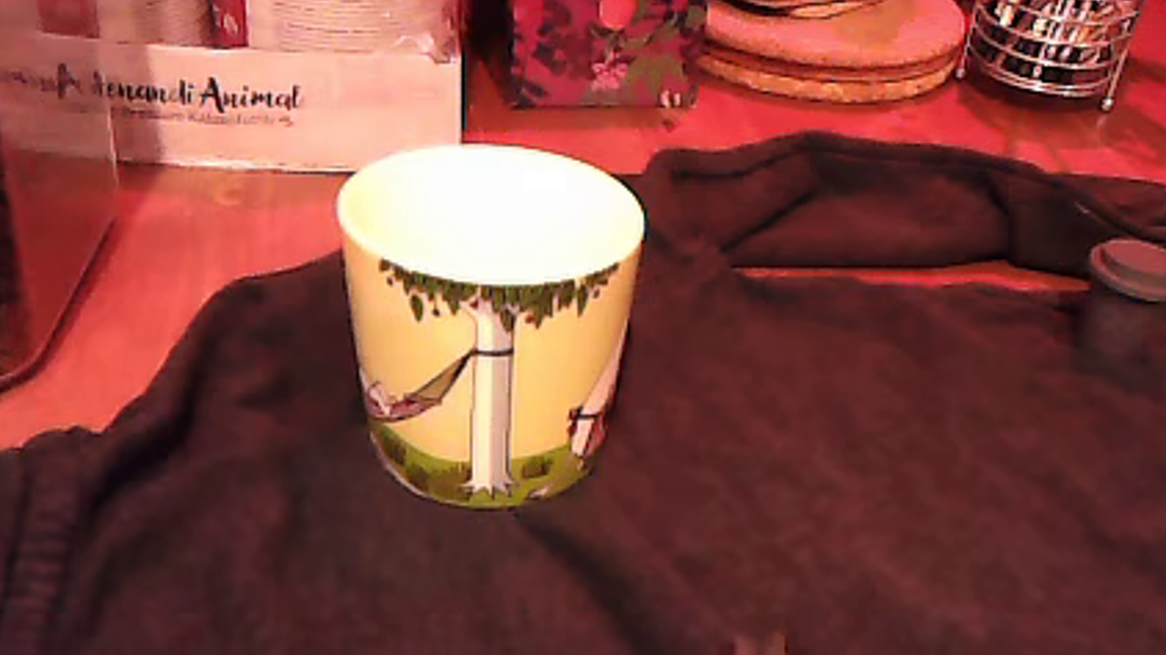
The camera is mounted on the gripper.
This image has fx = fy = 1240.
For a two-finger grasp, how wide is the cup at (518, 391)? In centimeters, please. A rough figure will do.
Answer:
7 cm.
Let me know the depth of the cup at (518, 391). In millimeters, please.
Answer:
335 mm.
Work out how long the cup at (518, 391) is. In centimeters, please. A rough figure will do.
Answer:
11 cm.
